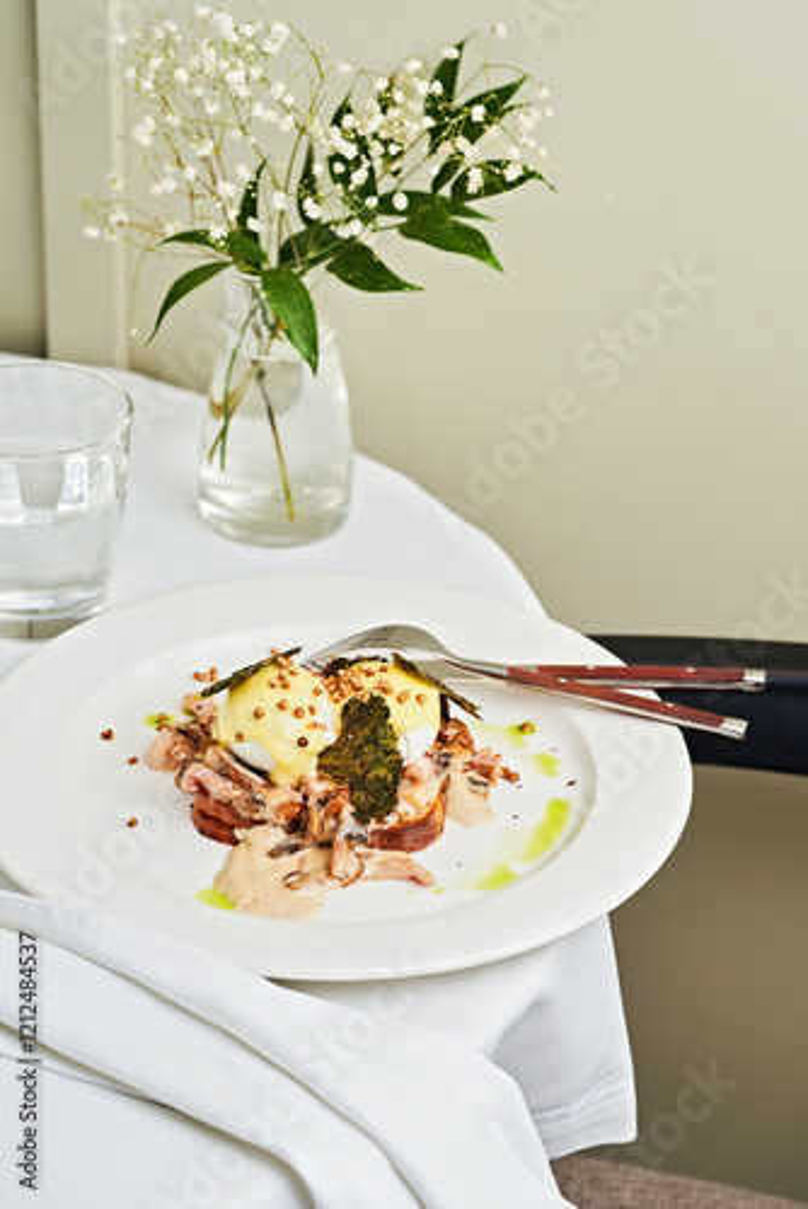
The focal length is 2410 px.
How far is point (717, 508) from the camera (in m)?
1.36
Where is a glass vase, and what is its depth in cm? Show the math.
Pixel: (274, 431)
Endpoints: (252, 279), (284, 545)
Size in the image = √((284 − 252)² + (545 − 279)²) = 268 px
Physical size ≈ 12.8 cm
Distance = focal length × physical size ÷ size in the image = 2410 × 12.8 ÷ 268 = 115.1 cm
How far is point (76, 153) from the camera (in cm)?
130.3
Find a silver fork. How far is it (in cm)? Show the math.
Pixel: (526, 678)
Endpoints: (313, 654), (743, 726)
Size in the image = √((743 − 313)² + (726 − 654)²) = 436 px
Physical size ≈ 19.0 cm
Distance = focal length × physical size ÷ size in the image = 2410 × 19.0 ÷ 436 = 105.0 cm
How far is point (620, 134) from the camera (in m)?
1.26
